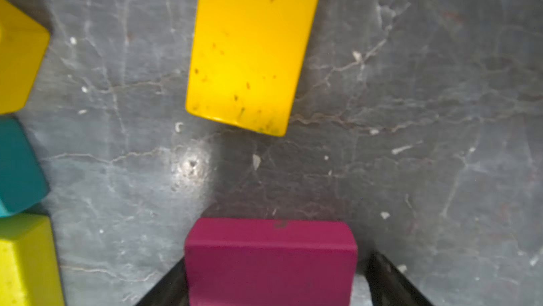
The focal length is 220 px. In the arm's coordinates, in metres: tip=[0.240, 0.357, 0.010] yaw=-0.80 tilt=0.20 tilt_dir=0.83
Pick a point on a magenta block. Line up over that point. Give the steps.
Magenta block: pixel (258, 264)
Going straight down, the gripper lands at: (292, 263)
Offset right in the image ~ -0.012 m
Offset up in the image ~ 0.014 m
Image right, in the arm's axes = (cos(yaw), sin(yaw)) = (cos(-0.80), sin(-0.80)) = (0.697, -0.717)
Image up, in the arm's axes = (-sin(yaw), cos(yaw)) = (0.717, 0.697)
Move = offset right * image right + offset up * image up = -0.012 * (0.697, -0.717) + 0.014 * (0.717, 0.697) = (0.002, 0.018) m
Goal = tip + move = (0.240, 0.357) + (0.002, 0.018) = (0.242, 0.375) m
Distance to move = sqrt(0.002**2 + 0.018**2) = 0.018 m
Lined up to begin with (within 0.02 m)? 0.018 < 0.02, so yes
